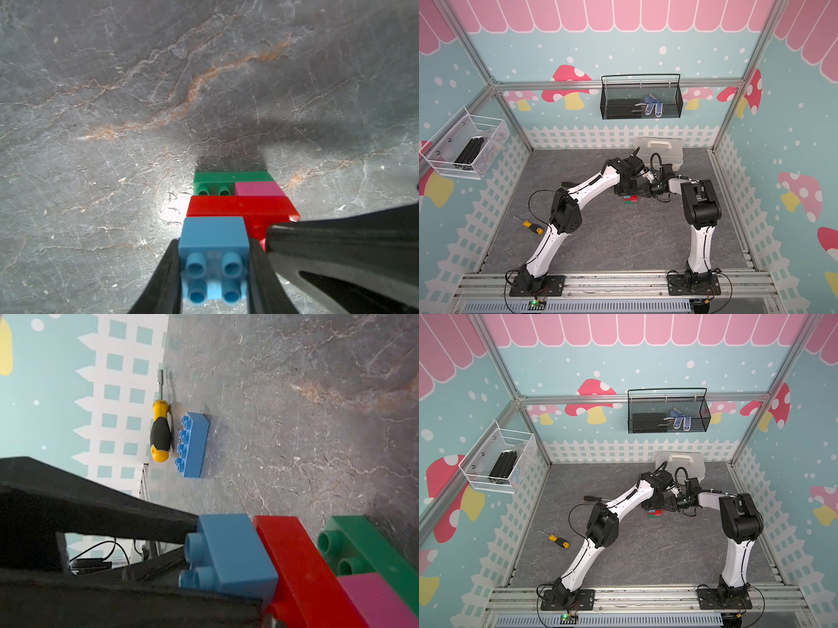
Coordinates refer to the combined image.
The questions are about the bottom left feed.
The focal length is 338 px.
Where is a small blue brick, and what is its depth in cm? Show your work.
Position in the image: (230, 557)
Endpoints: (185, 545), (271, 561)
Span in the image = sqrt((271 - 185)^2 + (561 - 545)^2) = 87 px
Physical span: about 3.0 cm
Distance from the camera = focal length * physical span / span in the image = 338 * 3.0 / 87 = 11.7 cm
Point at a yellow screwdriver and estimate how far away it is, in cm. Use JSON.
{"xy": [160, 431], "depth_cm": 53.7}
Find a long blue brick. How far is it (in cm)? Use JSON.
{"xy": [191, 443], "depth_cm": 37.8}
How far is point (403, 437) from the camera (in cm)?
14.0
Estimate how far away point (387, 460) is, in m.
0.146
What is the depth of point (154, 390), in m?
0.745
